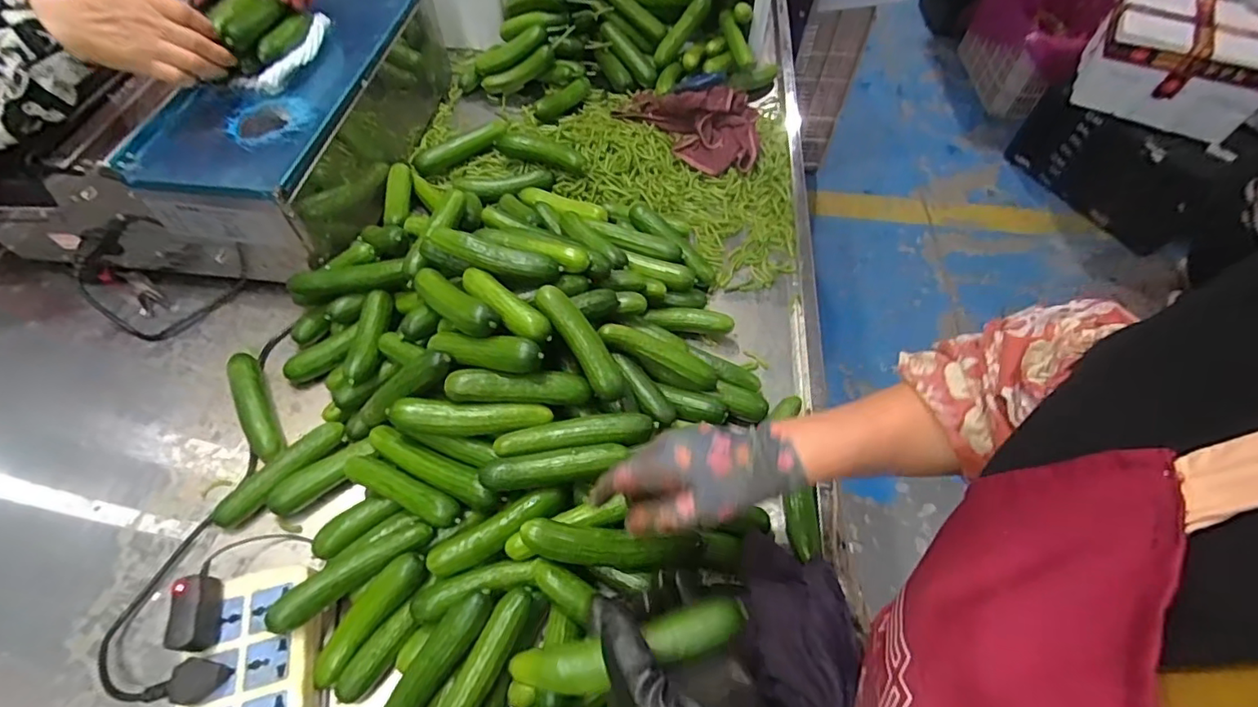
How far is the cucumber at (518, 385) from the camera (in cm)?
51.1
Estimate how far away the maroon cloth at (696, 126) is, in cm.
83.9
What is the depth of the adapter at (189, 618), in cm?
44.3
